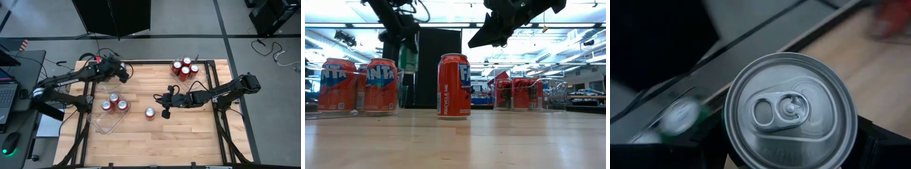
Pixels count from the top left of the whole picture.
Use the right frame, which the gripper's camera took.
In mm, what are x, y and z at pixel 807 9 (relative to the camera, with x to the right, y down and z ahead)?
(532, -891, 1762)

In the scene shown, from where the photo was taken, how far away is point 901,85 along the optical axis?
12.40 inches

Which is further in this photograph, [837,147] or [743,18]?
[743,18]

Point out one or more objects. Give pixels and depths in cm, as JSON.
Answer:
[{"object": "green can", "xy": [791, 113], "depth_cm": 6.8}]

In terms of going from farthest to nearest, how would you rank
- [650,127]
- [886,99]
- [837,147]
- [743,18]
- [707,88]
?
[743,18] > [707,88] > [886,99] > [650,127] > [837,147]

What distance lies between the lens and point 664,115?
22.6 cm

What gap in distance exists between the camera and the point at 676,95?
4.823 ft

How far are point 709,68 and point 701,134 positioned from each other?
1.60 m

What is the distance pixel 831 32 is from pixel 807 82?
405 millimetres

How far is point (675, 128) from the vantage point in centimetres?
21.5

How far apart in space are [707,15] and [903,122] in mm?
1453

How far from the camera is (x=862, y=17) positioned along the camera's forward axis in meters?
0.42

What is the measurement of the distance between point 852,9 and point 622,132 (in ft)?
6.26

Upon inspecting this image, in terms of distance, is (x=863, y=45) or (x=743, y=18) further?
(x=743, y=18)

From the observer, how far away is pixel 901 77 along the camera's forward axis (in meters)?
0.32

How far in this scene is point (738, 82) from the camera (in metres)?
0.08

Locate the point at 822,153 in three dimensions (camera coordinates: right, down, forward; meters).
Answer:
(0.025, 0.028, 0.063)

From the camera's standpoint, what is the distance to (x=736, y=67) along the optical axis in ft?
4.97
